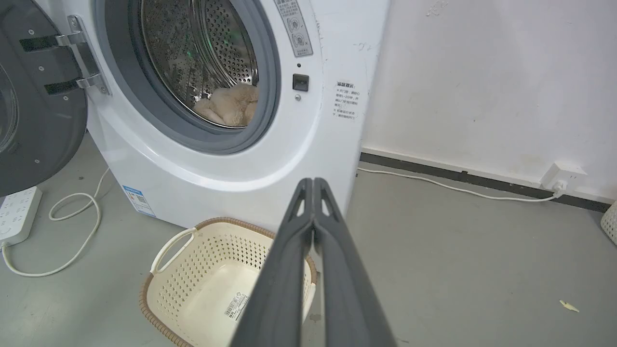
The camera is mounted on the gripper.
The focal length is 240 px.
- Quick check: how far is point (365, 168) from point (67, 197)? (in metres) A rough figure will do. Answer in JSON.
- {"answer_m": 1.09}
- Say which is nearer to the lens: point (194, 196) or point (67, 197). Answer in JSON.
- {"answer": "point (194, 196)"}
- closest to cam between point (424, 167) and point (40, 164)? Answer in JSON.
- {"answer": "point (40, 164)"}
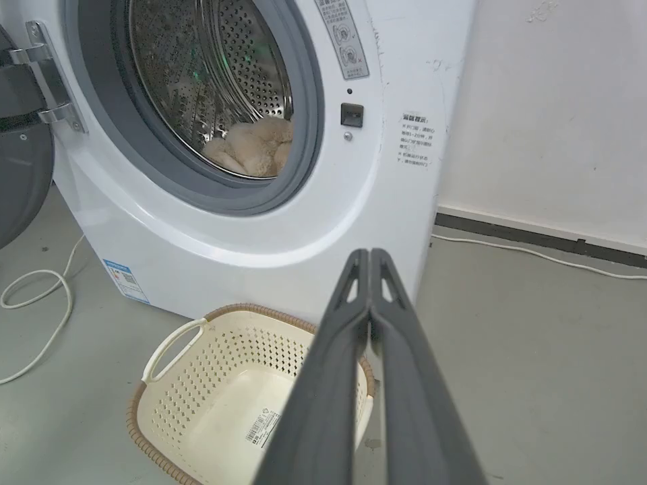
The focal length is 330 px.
- Quick check: how far is point (232, 302) from point (209, 182)? (in metres) A rough figure will do. Answer in JSON.
- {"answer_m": 0.21}
- closest to cam between point (209, 182) and point (469, 327)? Answer in JSON.
- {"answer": "point (209, 182)"}
